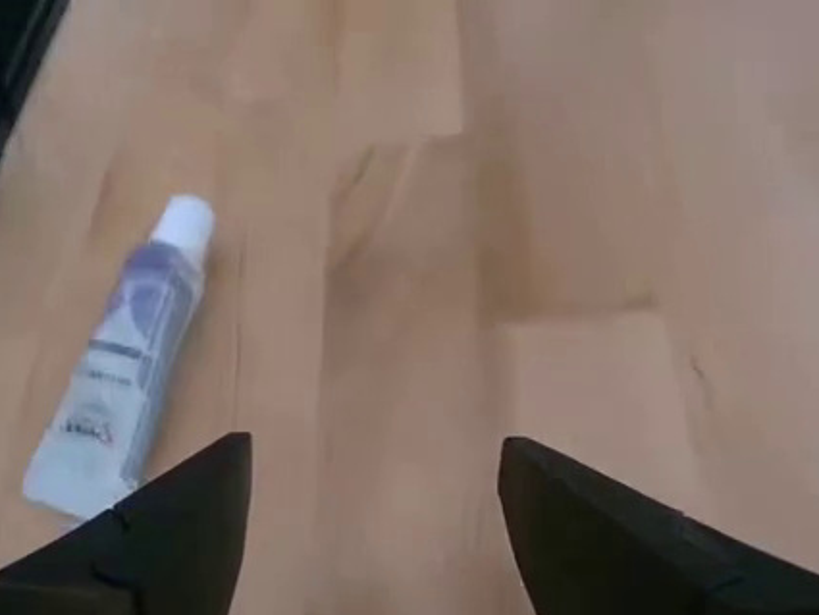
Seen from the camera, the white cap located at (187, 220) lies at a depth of 195 mm.
